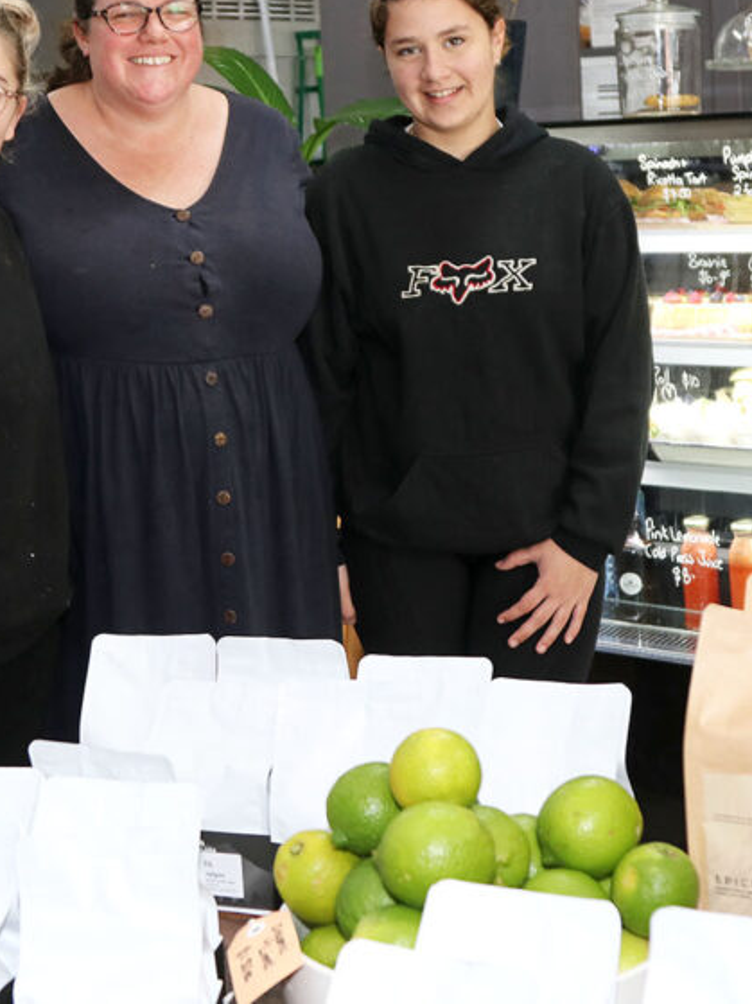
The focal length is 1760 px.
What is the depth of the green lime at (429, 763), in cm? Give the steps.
Endpoints: (388, 769), (482, 769)
True size ~ 7.0 cm
Size in the image = 482 - 388 = 94 px
Distance = focal length * true size / size in the image = 1760 * 7.0 / 94 = 131.1 cm
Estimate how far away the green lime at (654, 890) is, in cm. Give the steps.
Endpoints: (647, 842), (647, 937)
True size ~ 6.6 cm
Size in the image = 937 - 842 = 95 px
Distance = focal length * true size / size in the image = 1760 * 6.6 / 95 = 122.3 cm
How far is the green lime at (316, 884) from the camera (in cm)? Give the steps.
Endpoints: (316, 829), (316, 927)
True size ~ 7.4 cm
Size in the image = 927 - 829 = 98 px
Distance = focal length * true size / size in the image = 1760 * 7.4 / 98 = 132.9 cm
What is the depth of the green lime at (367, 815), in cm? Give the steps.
Endpoints: (363, 763), (363, 857)
True size ~ 7.1 cm
Size in the image = 857 - 763 = 94 px
Distance = focal length * true size / size in the image = 1760 * 7.1 / 94 = 132.9 cm
